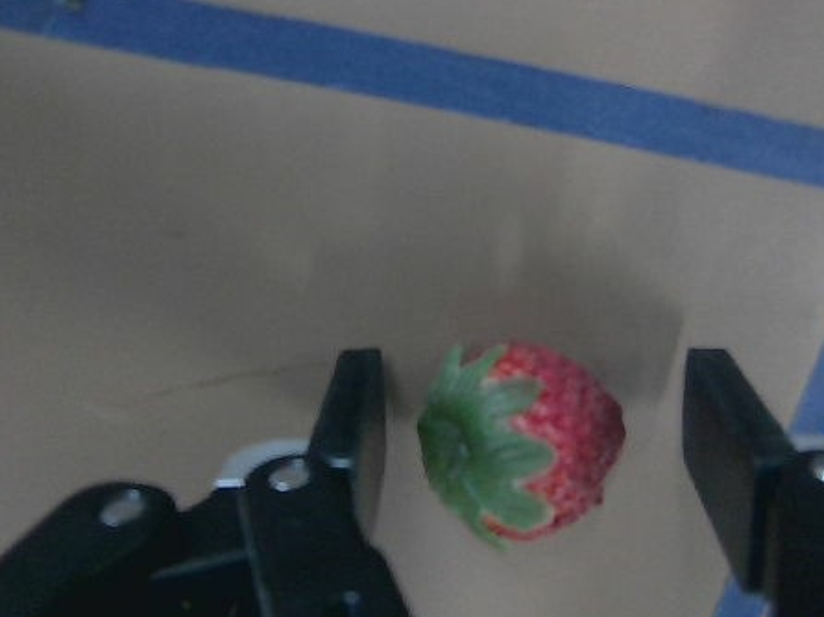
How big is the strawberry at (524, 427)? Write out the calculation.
Actual size ≈ 3.0 cm
Edge pixels: (474, 529), (561, 355)
Size in the image = sqrt((561 - 474)^2 + (529 - 355)^2) = 195 px
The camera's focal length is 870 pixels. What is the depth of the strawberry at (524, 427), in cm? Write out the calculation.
Depth = focal length * actual size / size in the image = 870 * 3.0 / 195 = 13.4 cm
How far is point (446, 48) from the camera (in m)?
0.134
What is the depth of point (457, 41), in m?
0.134
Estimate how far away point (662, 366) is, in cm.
15.5
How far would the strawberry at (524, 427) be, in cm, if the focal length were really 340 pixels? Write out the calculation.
Depth = focal length * actual size / size in the image = 340 * 3.0 / 195 = 5.2 cm
